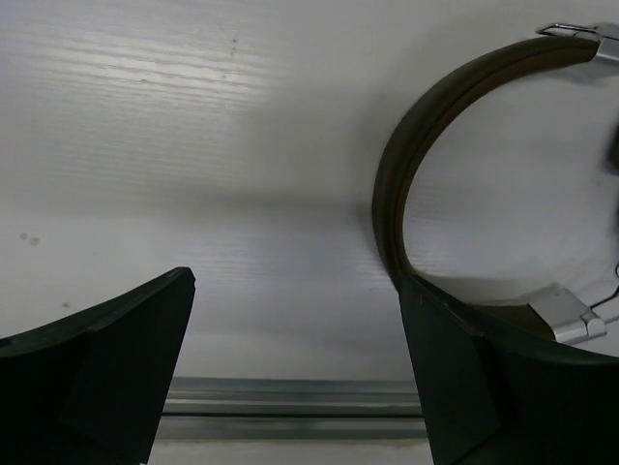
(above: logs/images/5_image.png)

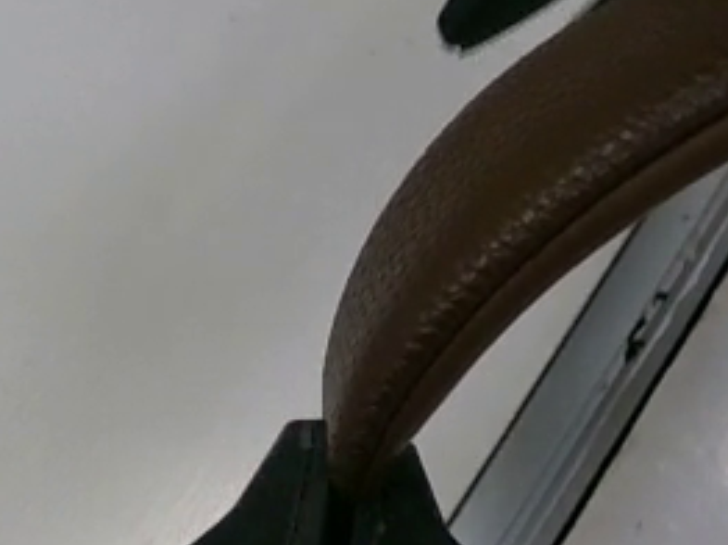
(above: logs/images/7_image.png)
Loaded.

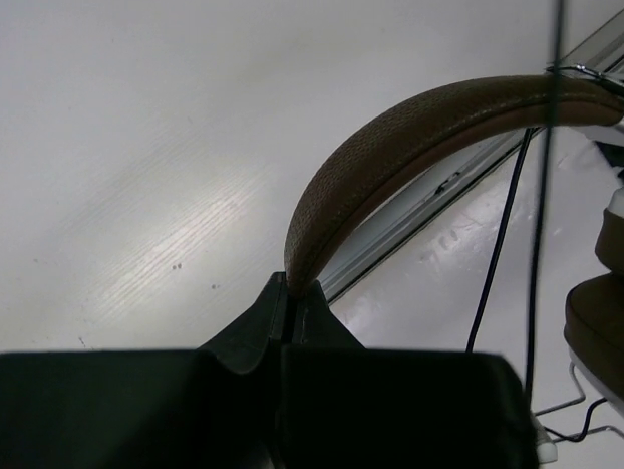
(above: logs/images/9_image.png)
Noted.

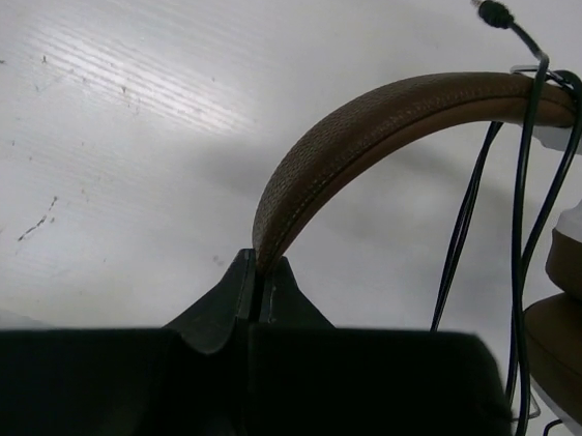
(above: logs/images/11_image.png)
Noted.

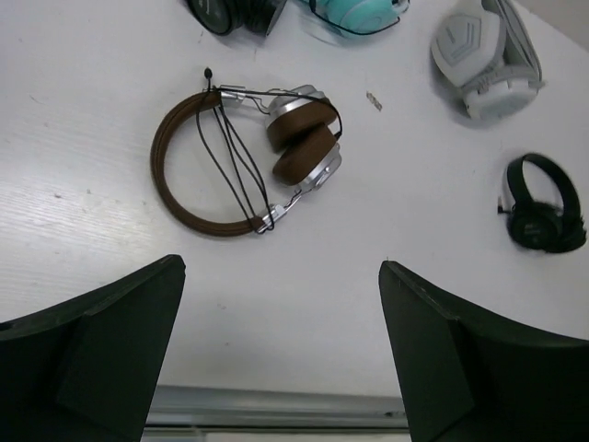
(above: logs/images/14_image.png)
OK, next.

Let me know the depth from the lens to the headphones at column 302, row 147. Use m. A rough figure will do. 0.37 m.
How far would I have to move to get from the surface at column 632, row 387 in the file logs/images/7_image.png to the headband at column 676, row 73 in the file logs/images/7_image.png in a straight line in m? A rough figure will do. 0.36 m.
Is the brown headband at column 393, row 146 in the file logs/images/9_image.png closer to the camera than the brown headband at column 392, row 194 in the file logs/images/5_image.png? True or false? True.
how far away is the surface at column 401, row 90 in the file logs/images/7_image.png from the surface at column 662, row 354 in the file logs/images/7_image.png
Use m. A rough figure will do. 0.16 m.
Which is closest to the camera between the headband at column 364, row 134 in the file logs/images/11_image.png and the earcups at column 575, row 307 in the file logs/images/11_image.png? The headband.
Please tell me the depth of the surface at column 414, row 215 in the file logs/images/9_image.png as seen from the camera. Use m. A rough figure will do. 0.41 m.
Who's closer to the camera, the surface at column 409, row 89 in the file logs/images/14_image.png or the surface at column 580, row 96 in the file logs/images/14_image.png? The surface at column 409, row 89 in the file logs/images/14_image.png.
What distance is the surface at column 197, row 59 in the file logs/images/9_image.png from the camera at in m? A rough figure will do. 0.38 m.
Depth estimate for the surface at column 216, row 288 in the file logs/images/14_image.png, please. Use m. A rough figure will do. 0.38 m.
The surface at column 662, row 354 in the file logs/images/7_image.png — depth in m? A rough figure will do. 0.46 m.
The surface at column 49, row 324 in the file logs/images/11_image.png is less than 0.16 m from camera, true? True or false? False.
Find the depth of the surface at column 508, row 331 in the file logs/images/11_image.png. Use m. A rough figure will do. 0.35 m.
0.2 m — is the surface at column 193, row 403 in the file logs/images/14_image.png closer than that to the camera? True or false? False.
